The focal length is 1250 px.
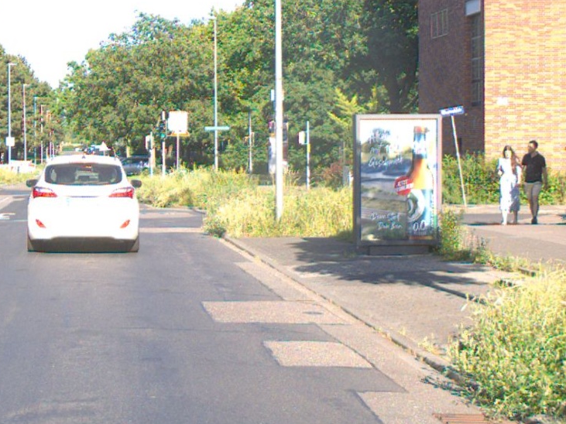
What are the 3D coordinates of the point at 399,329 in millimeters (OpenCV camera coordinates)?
(1025, 1006, 11447)

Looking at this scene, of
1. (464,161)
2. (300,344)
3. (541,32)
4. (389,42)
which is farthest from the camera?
(389,42)

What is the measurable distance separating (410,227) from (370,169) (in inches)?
40.0

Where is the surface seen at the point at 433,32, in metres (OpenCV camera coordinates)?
(5.77, -6.62, 48.87)

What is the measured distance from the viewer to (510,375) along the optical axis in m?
8.23

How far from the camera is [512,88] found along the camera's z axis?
4315 centimetres

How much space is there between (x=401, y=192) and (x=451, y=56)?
2852 cm

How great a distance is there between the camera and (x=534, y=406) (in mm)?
7990

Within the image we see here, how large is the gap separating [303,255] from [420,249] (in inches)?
68.1

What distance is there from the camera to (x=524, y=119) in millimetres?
43211

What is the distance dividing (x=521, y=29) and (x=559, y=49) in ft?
4.80

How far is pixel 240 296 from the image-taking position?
14105 mm

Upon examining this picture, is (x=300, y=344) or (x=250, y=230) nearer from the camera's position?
(x=300, y=344)

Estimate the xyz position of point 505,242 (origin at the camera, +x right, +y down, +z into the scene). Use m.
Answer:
(3.37, 0.43, 19.62)

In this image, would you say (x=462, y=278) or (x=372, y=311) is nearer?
(x=372, y=311)

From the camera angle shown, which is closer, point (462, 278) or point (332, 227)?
point (462, 278)

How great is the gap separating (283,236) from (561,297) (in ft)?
46.6

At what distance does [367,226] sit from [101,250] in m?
4.18

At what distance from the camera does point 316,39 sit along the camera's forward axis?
60.6 metres

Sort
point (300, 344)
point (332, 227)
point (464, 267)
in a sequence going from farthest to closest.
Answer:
point (332, 227) → point (464, 267) → point (300, 344)

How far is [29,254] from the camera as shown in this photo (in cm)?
1861

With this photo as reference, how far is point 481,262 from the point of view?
1704cm

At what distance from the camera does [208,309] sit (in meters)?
12.6
